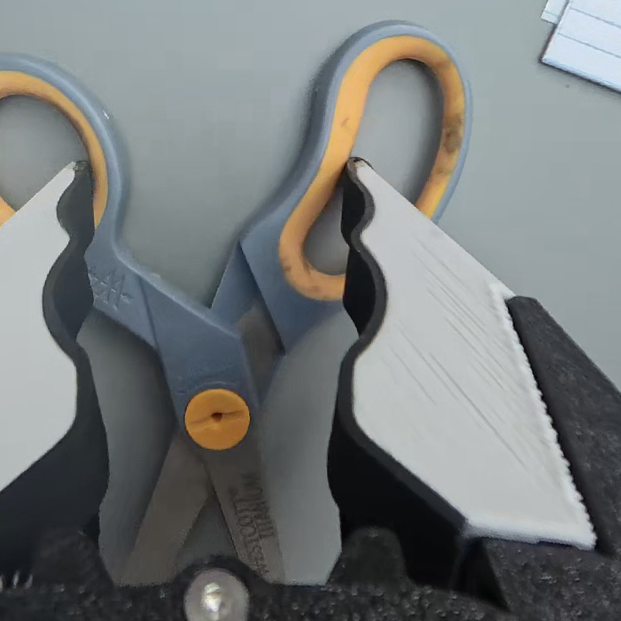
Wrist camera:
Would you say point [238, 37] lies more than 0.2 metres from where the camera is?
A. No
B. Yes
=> A
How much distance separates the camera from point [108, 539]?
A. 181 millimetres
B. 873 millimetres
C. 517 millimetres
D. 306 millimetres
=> A
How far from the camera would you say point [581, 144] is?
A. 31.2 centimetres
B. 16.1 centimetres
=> B
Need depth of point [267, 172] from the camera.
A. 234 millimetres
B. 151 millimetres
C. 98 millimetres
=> B
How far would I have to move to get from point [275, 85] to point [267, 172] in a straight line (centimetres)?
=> 2.2 centimetres
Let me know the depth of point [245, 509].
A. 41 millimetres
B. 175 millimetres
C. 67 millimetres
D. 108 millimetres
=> B
